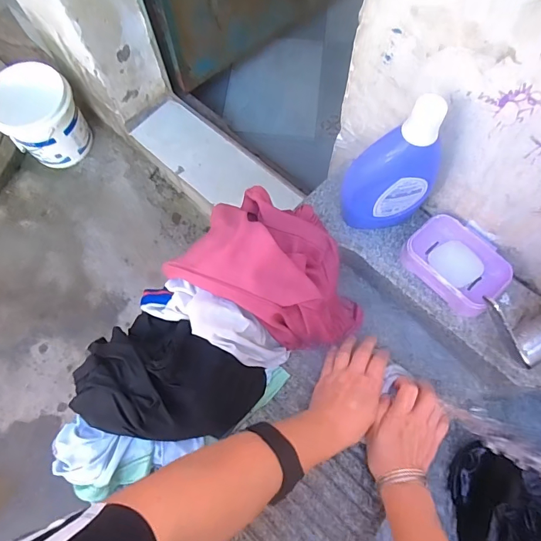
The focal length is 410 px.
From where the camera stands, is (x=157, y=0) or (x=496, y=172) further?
(x=157, y=0)

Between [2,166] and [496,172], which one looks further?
[2,166]

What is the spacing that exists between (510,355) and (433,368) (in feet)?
0.327

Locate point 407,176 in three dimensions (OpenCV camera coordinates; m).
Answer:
(0.155, -0.107, 0.471)

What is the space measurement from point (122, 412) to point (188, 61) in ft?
4.116

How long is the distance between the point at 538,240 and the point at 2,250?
1.581 meters

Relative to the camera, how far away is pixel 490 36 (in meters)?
0.354

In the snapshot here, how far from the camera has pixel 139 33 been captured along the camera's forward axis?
1.223 metres

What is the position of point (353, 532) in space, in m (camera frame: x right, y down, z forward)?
(0.095, 0.301, 0.477)

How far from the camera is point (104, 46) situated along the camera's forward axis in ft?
3.847

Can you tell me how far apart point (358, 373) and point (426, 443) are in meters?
0.111

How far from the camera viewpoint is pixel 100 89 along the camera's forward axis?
1289 millimetres

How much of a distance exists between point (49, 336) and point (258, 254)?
118.9 cm

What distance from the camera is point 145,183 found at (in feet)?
4.976

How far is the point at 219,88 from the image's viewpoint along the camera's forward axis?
1.546 meters

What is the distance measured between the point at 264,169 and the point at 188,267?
38.25 inches

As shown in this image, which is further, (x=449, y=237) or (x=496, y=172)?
(x=449, y=237)

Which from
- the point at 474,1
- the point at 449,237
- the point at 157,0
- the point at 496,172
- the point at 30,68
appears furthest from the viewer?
the point at 30,68

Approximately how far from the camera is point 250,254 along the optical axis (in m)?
0.455

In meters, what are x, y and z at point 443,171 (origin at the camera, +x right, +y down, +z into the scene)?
(0.207, -0.119, 0.498)

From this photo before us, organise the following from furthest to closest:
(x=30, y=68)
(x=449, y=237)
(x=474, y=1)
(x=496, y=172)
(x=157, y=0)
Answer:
(x=30, y=68)
(x=157, y=0)
(x=449, y=237)
(x=496, y=172)
(x=474, y=1)

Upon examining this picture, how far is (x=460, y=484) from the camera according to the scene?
597 millimetres

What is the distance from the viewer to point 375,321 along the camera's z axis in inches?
23.56
